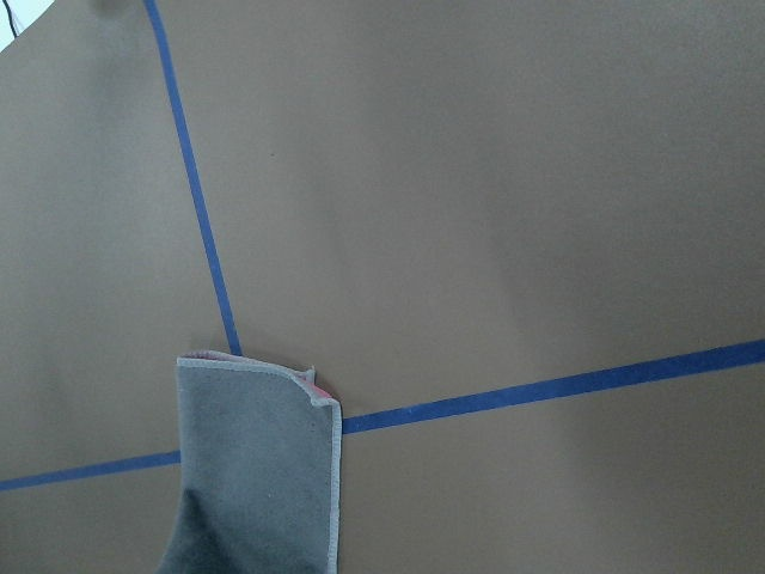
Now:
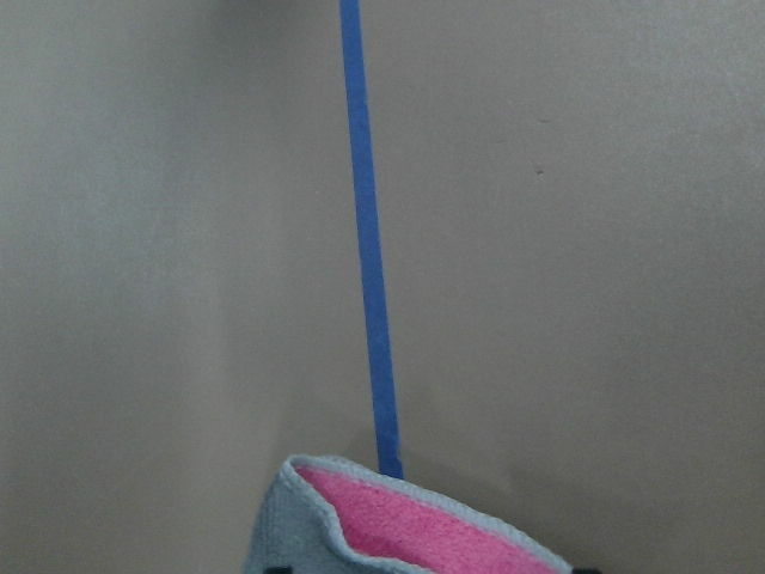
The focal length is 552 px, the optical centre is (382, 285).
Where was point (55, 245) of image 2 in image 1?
[45, 242]
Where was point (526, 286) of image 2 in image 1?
[277, 222]
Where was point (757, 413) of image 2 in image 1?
[380, 271]
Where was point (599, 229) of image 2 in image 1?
[305, 182]
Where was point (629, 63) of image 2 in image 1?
[307, 78]
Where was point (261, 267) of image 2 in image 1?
[152, 235]
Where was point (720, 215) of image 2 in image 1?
[356, 165]
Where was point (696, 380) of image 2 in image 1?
[354, 259]
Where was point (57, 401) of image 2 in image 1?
[69, 335]
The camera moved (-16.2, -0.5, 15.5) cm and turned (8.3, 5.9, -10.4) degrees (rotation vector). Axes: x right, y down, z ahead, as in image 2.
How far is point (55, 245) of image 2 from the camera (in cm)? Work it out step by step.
Match in image 1: (45, 242)
Lens distortion: small
With the camera's turn undone = (45, 242) rotated by (-8.3, -5.9, 10.4) degrees = (-28, 252)
Disparity in x = -28 − 55 = -83 px
Pixels from centre = -28 − 382 = -410 px
Depth = (focal length × move right − pixels from centre × move ahead) / disparity = (552 × (-16.2) − (-410) × 15.5) / (-83) = (-8942.4 − (-6355)) / (-83) = -2587.4 / (-83) = 31.2 cm
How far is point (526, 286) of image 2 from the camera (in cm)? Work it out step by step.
Match in image 1: (277, 222)
Lens distortion: small
With the camera's turn undone = (277, 222) rotated by (-8.3, -5.9, 10.4) degrees = (224, 278)
Disparity in x = 224 − 526 = -302 px
Pixels from centre = 224 − 382 = -158 px
Depth = (focal length × move right − pixels from centre × move ahead) / disparity = (552 × (-16.2) − (-158) × 15.5) / (-302) = (-8942.4 − (-2449)) / (-302) = -6493.4 / (-302) = 21.5 cm
